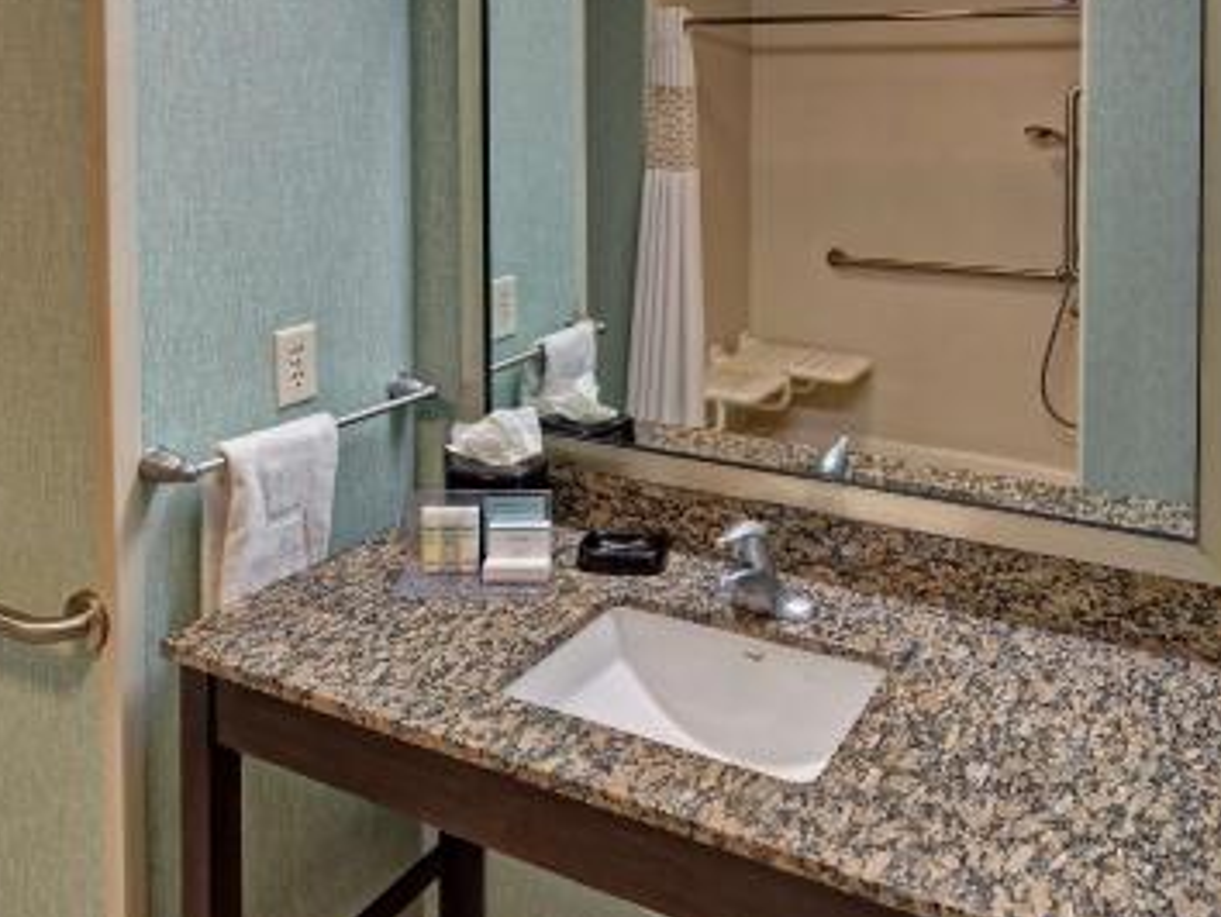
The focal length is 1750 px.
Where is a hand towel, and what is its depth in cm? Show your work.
Location: (270, 508)
Endpoints: (208, 611), (319, 415)
Span in pixels = √((319 - 208)² + (611 - 415)²) = 225 px
Actual span ≈ 31.4 cm
Depth = focal length · actual span / span in pixels = 1750 · 31.4 / 225 = 244.2 cm
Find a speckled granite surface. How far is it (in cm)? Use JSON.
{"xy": [912, 794], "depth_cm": 193.4}
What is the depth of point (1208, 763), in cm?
199.4
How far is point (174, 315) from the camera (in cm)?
232.6
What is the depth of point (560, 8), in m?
2.621
